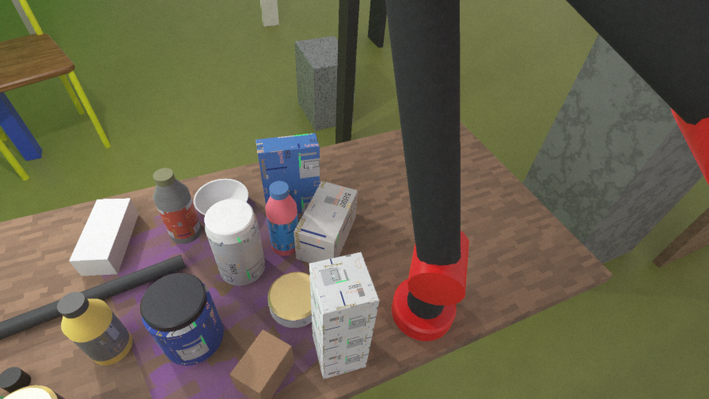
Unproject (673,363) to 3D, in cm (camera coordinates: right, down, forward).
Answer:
(117.1, 60.2, 146.2)

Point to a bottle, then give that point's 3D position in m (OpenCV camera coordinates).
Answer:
(282,218), at (-0.116, 0.031, 0.640)

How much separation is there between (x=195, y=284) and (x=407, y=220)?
415mm

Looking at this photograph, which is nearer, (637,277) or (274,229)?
(274,229)

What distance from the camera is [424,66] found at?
12.79 inches

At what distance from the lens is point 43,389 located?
445 millimetres

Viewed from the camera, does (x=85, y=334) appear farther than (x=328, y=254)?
No

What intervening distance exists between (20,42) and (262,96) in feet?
3.858

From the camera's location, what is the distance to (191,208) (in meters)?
0.686

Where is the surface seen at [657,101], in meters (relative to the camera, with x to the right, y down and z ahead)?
(0.820, -0.264, 1.077)

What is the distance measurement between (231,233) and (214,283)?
0.488 feet

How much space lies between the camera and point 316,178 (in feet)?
2.389

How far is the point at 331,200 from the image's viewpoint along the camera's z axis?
27.73 inches

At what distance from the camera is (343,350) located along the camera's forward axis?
0.516 m

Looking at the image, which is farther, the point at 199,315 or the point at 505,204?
the point at 505,204

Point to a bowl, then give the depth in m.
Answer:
[218,194], 0.796 m

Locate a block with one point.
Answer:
[104, 237]

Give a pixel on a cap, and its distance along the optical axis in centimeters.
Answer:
(14,379), 52.8 centimeters

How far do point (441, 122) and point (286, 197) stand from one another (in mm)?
330

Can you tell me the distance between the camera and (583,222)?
1.403 meters

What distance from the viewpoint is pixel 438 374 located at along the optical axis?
1.389 metres
